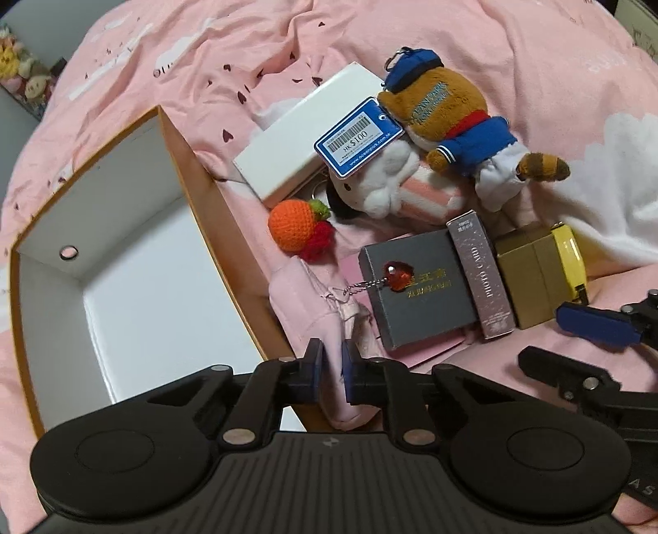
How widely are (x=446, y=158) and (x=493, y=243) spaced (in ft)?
0.237

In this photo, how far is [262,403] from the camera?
0.252ft

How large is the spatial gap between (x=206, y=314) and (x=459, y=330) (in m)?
0.208

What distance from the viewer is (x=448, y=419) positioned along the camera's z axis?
0.075 meters

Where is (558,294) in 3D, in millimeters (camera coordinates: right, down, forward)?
(146, 12, 153)

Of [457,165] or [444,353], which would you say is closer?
[457,165]

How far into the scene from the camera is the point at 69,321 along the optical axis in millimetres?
240

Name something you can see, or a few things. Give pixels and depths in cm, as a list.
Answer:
- yellow tape measure (571, 262): 15.4 cm
- pink quilt (473, 49): 16.9 cm
- slim pinkish photo card box (481, 275): 17.8 cm
- pale pink fabric pouch (313, 295): 17.1 cm
- flat white rectangular box (295, 143): 24.1 cm
- blue price tag (358, 137): 19.4 cm

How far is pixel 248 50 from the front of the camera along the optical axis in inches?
11.54

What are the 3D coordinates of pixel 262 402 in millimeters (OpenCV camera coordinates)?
(-18, 35, 78)

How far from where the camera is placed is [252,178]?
247mm

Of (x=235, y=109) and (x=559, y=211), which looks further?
(x=235, y=109)

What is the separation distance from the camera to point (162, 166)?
0.249 metres

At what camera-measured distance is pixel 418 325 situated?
0.189 metres

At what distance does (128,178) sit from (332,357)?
0.251 metres

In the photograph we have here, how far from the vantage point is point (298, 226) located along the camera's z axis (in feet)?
0.720

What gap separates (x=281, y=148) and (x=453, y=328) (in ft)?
0.647

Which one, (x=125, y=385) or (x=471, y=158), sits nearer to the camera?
(x=471, y=158)
